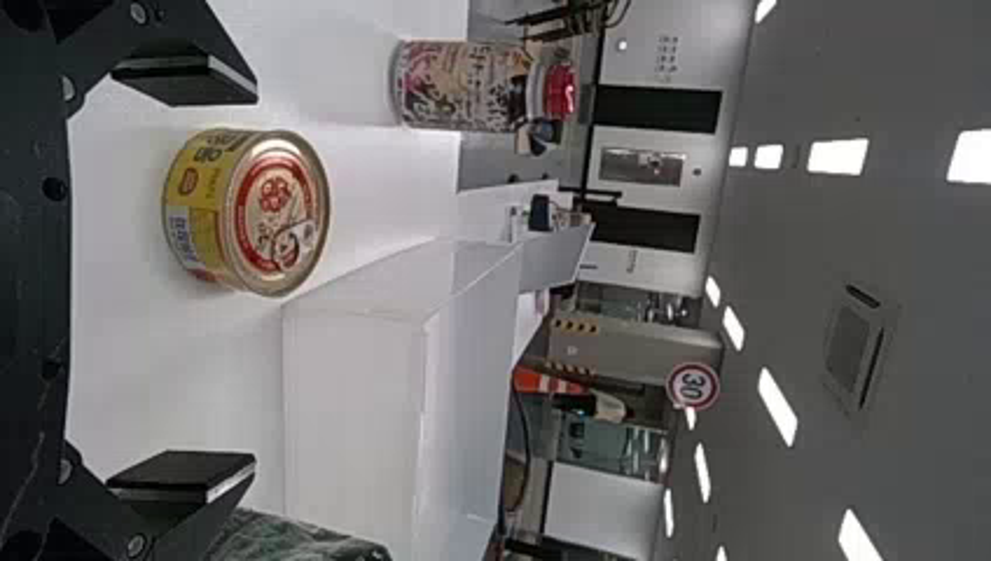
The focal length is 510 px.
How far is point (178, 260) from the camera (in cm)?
22.0
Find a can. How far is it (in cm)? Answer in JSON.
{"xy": [246, 202], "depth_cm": 21.5}
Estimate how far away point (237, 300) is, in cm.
25.9
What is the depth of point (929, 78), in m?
3.21
